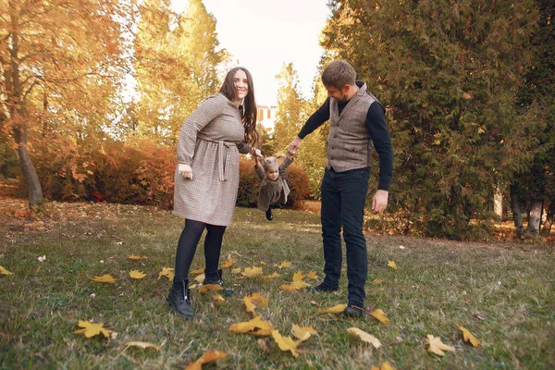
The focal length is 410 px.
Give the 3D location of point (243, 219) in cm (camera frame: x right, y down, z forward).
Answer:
(-75, 77, 909)

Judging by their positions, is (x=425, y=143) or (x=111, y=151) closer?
(x=425, y=143)

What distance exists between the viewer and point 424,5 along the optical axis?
7.14 meters

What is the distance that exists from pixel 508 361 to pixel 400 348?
1.71 feet

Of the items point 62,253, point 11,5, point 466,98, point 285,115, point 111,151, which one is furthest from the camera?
point 285,115

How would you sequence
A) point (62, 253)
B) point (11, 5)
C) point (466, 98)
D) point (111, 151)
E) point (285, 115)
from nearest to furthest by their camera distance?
point (62, 253)
point (11, 5)
point (466, 98)
point (111, 151)
point (285, 115)

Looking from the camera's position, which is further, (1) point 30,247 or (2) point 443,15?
(2) point 443,15

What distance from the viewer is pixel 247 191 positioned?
12375mm

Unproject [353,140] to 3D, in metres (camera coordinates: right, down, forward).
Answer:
(0.56, -0.33, 2.99)

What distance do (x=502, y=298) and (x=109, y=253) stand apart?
3758mm

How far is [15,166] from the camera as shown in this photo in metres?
10.1

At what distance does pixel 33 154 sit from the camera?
26.3 ft

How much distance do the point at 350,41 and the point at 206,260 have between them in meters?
6.30

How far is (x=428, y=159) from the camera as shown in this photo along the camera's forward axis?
736cm

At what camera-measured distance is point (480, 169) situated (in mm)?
7117

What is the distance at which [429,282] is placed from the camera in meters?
3.82

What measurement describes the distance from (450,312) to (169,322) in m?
1.92

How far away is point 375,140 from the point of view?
2.84 metres

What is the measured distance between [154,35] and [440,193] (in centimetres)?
558

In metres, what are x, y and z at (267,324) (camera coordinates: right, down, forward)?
(-0.05, 0.76, 2.24)

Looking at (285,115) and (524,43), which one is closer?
(524,43)

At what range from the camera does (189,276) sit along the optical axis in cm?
372

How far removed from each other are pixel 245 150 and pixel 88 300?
61.9 inches
